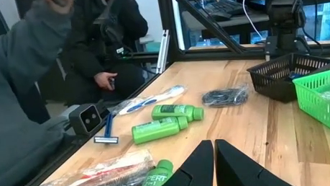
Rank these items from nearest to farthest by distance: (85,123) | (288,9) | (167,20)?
(85,123)
(288,9)
(167,20)

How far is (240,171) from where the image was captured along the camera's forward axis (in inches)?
2.67

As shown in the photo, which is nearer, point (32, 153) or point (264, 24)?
point (32, 153)

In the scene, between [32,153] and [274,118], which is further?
[32,153]

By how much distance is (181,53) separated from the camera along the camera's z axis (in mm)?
827

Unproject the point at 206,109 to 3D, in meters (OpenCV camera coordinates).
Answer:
(0.088, 0.034, 0.479)

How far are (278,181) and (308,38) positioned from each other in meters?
0.817

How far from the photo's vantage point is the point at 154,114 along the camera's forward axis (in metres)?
0.458

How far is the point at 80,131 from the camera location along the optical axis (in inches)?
17.69

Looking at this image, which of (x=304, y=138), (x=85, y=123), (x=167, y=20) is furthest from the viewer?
(x=167, y=20)

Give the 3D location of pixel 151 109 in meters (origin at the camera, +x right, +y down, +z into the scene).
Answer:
(-0.028, 0.036, 0.518)

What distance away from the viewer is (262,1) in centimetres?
103.3

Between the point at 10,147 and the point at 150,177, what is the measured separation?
445mm

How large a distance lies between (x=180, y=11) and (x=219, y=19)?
32.2 centimetres

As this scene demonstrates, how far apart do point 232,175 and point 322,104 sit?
353mm

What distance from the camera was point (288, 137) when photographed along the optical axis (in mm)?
347

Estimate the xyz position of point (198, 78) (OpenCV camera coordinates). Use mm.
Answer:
(94, -41, 648)

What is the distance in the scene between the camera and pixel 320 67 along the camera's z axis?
1.468 feet

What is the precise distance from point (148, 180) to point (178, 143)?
11.4 centimetres

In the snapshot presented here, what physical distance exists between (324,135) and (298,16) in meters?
0.399

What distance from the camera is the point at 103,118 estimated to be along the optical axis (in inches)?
19.65

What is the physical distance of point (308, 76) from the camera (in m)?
0.403

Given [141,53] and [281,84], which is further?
[141,53]
